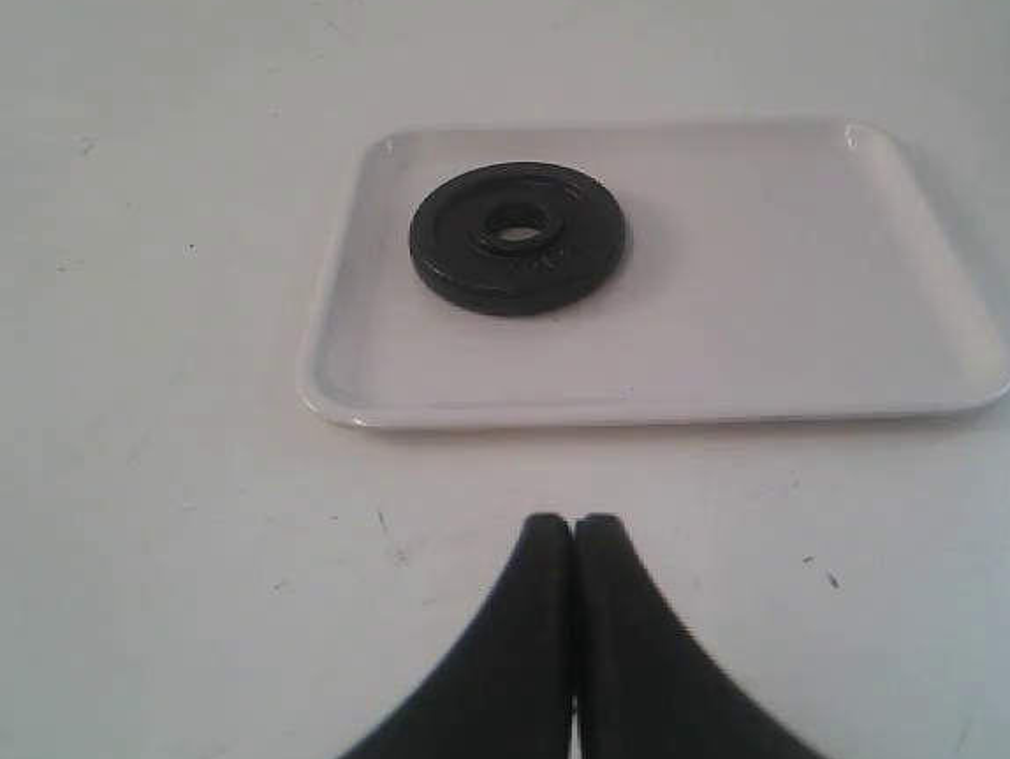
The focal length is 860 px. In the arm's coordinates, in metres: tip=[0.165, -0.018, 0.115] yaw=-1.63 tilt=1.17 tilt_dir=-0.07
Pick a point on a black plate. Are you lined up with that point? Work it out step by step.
Black plate: pixel (519, 238)
Spot straight below the gripper: below the picture
Error right in the picture ≈ -0.016 m
Error up in the picture ≈ 0.234 m
Picture right, in the arm's axes = (cos(yaw), sin(yaw)) = (cos(-1.63), sin(-1.63)) = (-0.059, -0.998)
Picture up, in the arm's axes = (-sin(yaw), cos(yaw)) = (0.998, -0.059)
Move = error right * picture right + error up * picture up = -0.016 * (-0.059, -0.998) + 0.234 * (0.998, -0.059) = (0.234, 0.002) m
Target = tip + move = (0.165, -0.018) + (0.234, 0.002) = (0.399, -0.016) m
Distance to move = sqrt(0.234^2 + 0.002^2) = 0.234 m
Lined up (within 0.02 m)? 0.234 >= 0.02, so no
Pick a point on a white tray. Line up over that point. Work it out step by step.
White tray: pixel (775, 300)
Spot straight below the gripper: below the picture
Error right in the picture ≈ 0.086 m
Error up in the picture ≈ 0.199 m
Picture right, in the arm's axes = (cos(yaw), sin(yaw)) = (cos(-1.63), sin(-1.63)) = (-0.059, -0.998)
Picture up, in the arm's axes = (-sin(yaw), cos(yaw)) = (0.998, -0.059)
Move = error right * picture right + error up * picture up = 0.086 * (-0.059, -0.998) + 0.199 * (0.998, -0.059) = (0.194, -0.098) m
Target = tip + move = (0.165, -0.018) + (0.194, -0.098) = (0.359, -0.116) m
Distance to move = sqrt(0.194^2 + (-0.098)^2) = 0.217 m
Lined up before the move (within 0.02 m)? 0.217 >= 0.02, so no
